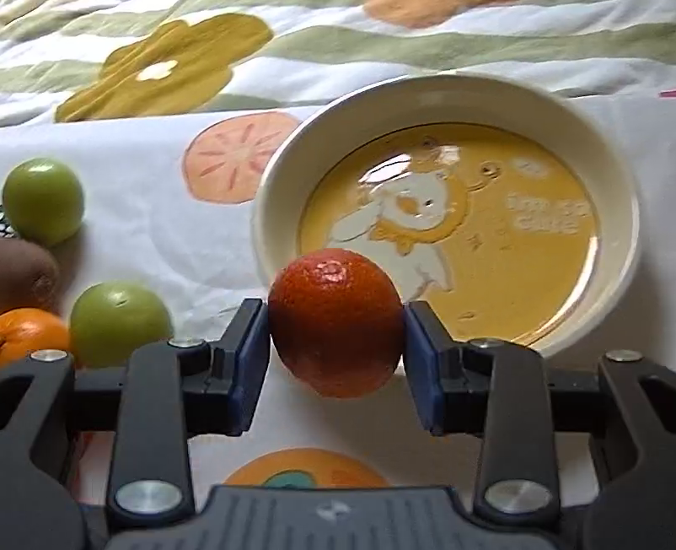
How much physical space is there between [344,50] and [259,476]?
59.0 centimetres

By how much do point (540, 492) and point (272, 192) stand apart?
0.29m

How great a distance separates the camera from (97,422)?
0.310 ft

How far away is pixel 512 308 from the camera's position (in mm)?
303

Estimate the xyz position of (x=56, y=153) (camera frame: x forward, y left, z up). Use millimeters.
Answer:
(433, 212, 86)

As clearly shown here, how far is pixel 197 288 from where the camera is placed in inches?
13.60

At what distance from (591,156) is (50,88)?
76.4 centimetres

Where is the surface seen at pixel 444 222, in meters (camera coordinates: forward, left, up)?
(0.340, -0.058, 0.028)

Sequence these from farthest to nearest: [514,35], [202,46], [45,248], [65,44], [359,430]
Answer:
[65,44] → [202,46] → [514,35] → [45,248] → [359,430]

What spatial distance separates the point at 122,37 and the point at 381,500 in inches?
37.38

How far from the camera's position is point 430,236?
0.34 meters

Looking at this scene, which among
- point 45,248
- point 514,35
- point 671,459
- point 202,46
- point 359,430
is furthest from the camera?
point 202,46

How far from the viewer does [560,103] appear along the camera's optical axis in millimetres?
338

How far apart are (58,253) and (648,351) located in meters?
0.34

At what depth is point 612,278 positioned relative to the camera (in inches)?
11.03

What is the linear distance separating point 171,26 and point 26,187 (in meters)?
0.57

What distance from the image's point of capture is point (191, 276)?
1.148 feet

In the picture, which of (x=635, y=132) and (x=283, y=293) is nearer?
(x=283, y=293)

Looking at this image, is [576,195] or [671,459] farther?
[576,195]

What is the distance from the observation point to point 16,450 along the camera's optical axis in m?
0.07

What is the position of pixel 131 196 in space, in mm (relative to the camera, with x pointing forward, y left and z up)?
(395, 135, 48)

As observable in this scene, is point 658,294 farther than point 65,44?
No

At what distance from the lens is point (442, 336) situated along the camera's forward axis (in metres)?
0.12
